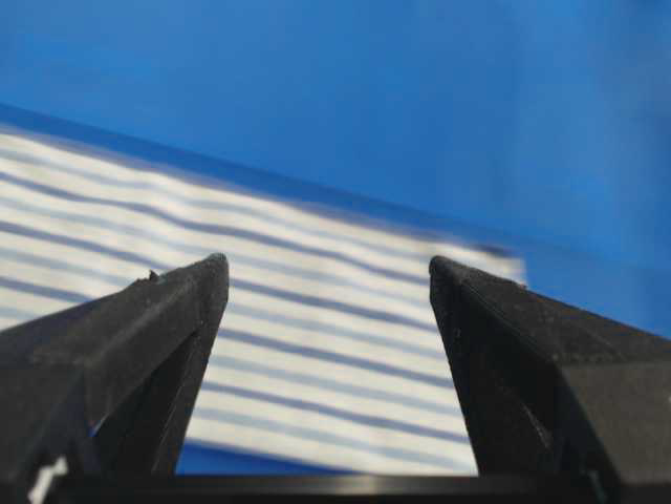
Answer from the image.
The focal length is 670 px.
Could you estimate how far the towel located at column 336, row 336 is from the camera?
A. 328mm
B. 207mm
A
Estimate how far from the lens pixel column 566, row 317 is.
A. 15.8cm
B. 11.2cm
B
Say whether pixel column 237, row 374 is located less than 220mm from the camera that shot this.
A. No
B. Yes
A
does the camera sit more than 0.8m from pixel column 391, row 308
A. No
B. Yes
A
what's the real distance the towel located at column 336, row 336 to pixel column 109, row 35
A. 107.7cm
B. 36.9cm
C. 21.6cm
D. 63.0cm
C
